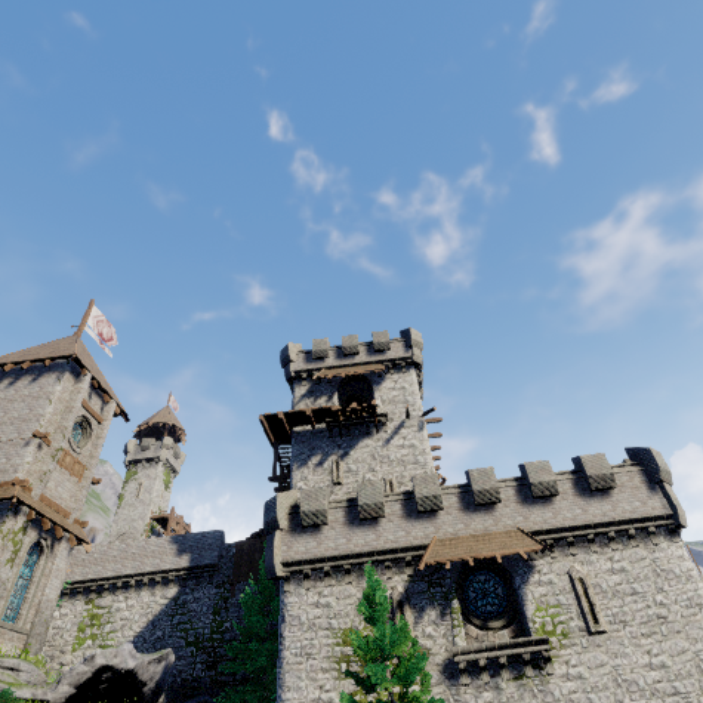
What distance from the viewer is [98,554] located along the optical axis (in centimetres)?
3927

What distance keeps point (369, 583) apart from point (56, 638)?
29.6 meters

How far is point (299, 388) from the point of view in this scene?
3804cm

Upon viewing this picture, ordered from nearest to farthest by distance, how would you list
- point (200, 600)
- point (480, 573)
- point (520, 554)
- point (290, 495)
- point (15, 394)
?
point (520, 554), point (480, 573), point (290, 495), point (15, 394), point (200, 600)

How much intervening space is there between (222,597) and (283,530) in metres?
15.6

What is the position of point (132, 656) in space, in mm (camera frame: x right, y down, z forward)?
(-10839, 15226, 25065)

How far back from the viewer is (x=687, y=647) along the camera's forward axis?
20.3 meters

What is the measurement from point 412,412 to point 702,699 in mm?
21020

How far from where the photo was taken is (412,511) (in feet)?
82.0

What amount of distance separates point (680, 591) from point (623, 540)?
282 centimetres

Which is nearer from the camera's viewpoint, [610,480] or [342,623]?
[342,623]

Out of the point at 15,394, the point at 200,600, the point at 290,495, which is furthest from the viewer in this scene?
the point at 200,600

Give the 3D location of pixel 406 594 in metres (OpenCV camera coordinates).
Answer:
(2.66, 11.47, 22.93)

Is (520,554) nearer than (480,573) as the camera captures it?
Yes

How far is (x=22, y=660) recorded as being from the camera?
73.0 feet

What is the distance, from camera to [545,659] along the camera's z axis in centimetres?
2048

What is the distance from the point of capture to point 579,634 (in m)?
21.1

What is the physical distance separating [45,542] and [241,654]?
12615mm

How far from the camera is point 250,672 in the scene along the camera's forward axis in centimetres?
2941

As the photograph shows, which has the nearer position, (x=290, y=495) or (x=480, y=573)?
(x=480, y=573)

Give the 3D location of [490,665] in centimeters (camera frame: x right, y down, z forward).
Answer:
(605, 1349, 2088)

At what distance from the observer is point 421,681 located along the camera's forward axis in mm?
18825

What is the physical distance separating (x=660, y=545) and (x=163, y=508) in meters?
64.0
